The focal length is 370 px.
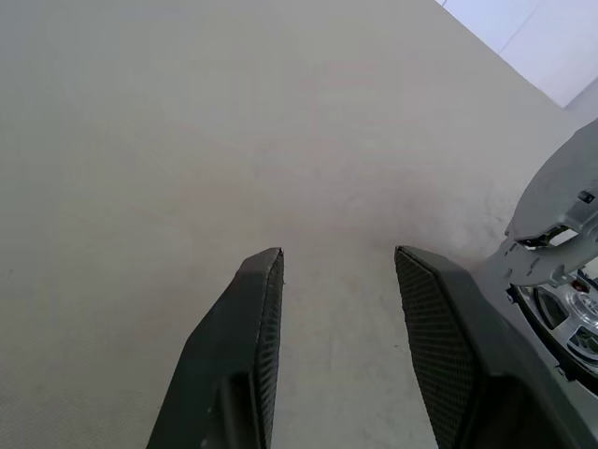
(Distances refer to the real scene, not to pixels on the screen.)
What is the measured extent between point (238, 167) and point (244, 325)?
136mm

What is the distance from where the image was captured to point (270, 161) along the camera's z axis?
0.668 ft

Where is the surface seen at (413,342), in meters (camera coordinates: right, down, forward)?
(0.028, 0.028, 0.088)

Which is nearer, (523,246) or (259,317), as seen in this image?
(259,317)

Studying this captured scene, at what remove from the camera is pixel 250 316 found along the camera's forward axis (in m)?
0.067

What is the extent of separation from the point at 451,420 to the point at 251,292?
4.4cm

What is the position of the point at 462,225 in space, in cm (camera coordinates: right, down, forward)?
(10.9, -0.1, 24.3)

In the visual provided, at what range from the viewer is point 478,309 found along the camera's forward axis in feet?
0.217

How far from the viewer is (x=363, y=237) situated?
195mm

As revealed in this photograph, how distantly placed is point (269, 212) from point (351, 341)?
0.234 feet

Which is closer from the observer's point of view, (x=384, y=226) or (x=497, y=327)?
(x=497, y=327)

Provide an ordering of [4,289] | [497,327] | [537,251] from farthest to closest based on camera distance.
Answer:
[537,251], [4,289], [497,327]

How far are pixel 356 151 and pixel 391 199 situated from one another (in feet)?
0.140

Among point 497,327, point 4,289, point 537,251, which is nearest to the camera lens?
point 497,327

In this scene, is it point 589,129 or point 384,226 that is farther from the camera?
point 384,226

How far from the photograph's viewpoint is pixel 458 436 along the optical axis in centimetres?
6.3

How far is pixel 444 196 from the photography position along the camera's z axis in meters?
0.256

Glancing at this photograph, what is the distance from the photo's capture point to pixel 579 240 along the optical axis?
5.66 inches

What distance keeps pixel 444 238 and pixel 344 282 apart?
0.299 feet

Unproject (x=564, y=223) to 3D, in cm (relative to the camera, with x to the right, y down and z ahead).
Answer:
(10.7, -0.2, 14.6)

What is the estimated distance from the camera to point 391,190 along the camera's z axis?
0.766 ft

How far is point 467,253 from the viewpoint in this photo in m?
0.227
